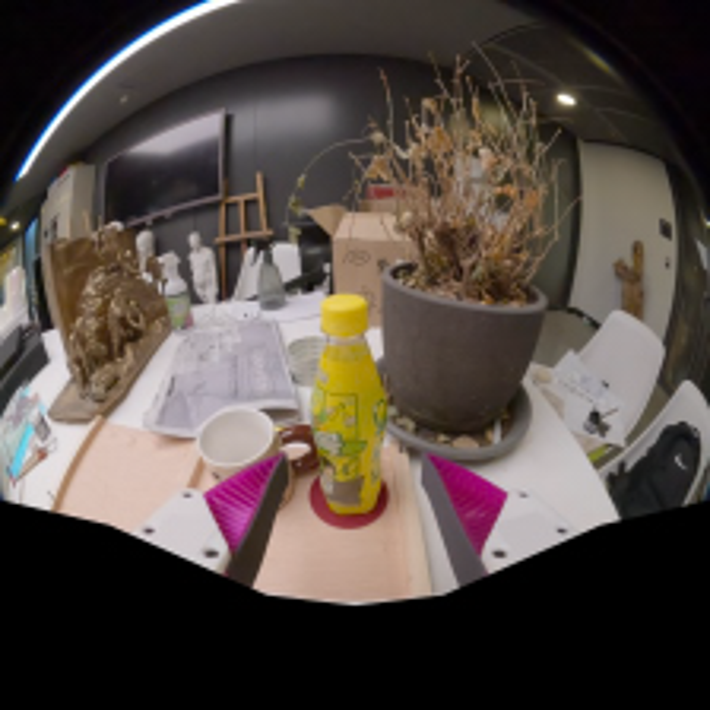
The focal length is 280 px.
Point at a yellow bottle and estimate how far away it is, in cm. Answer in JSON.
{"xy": [350, 407], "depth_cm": 18.9}
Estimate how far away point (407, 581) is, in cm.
18.8
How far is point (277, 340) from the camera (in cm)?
58.6
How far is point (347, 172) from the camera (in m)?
1.925
